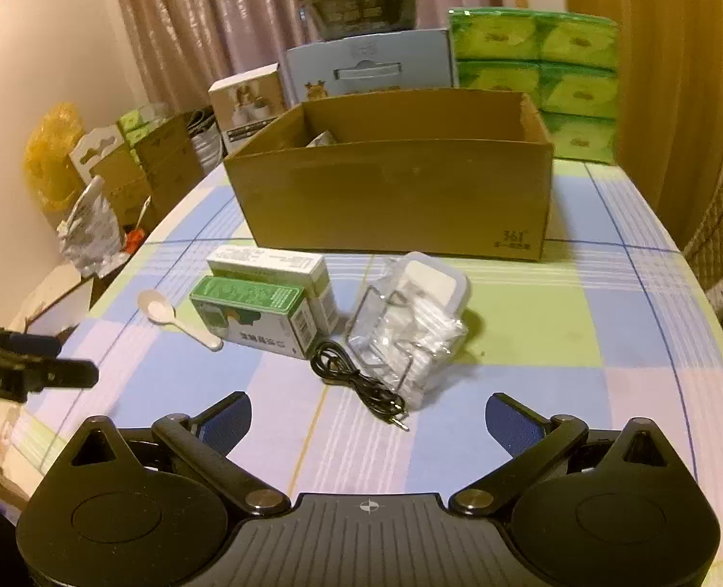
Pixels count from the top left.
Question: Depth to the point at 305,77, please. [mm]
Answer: 526 mm.

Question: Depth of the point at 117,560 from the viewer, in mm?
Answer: 31 mm.

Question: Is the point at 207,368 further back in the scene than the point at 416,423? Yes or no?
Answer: Yes.

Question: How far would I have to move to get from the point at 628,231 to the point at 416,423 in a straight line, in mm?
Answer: 354 mm.

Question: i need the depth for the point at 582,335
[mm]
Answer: 265 mm.

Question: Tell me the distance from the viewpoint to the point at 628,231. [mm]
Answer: 346 mm.

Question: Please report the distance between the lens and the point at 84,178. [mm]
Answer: 1051 mm.

